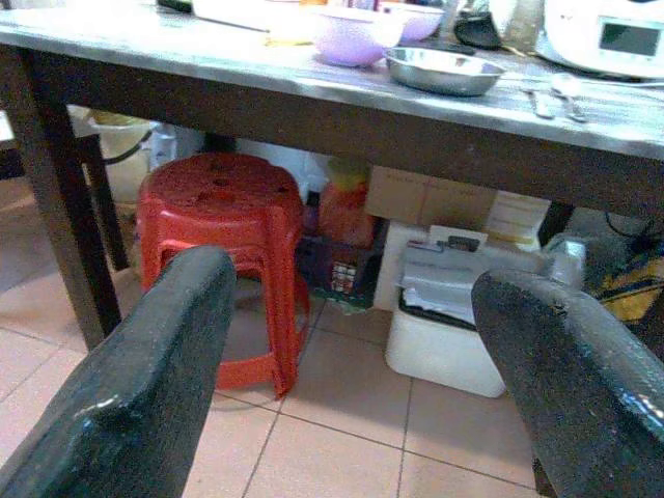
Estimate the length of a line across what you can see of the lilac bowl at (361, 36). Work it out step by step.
Physical size ≈ 11.6 cm
Opposite edges: (312, 36), (399, 36)
Size in the image = 399 - 312 = 87 px
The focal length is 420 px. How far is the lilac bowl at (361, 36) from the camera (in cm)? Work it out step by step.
Depth = focal length · physical size / size in the image = 420 · 11.6 / 87 = 56.0 cm
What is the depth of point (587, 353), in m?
0.066
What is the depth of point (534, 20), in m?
0.942
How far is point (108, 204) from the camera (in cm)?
114.1
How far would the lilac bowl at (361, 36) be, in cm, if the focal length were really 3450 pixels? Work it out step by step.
Depth = focal length · physical size / size in the image = 3450 · 11.6 / 87 = 460.0 cm
